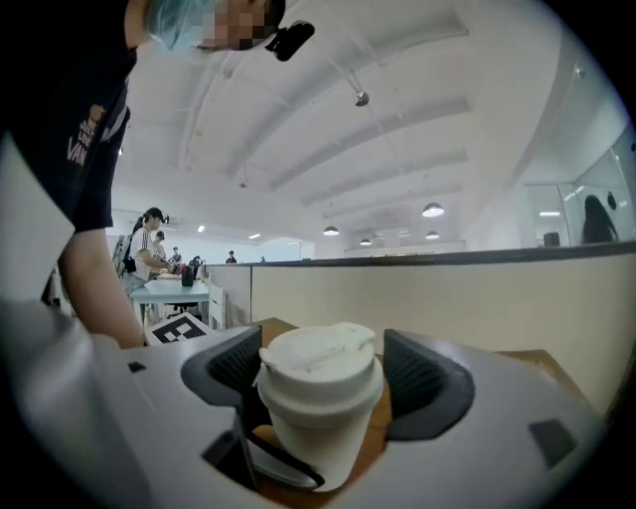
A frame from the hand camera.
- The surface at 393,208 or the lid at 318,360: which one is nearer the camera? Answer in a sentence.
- Of the surface at 393,208 and the lid at 318,360, the lower depth value goes to the lid at 318,360.
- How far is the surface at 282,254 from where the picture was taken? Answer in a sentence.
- From the viewpoint of this photo, the surface at 282,254 is 18.5 feet away.
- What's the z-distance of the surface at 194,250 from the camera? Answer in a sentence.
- The camera sees the surface at 194,250 at a depth of 13.5 feet.
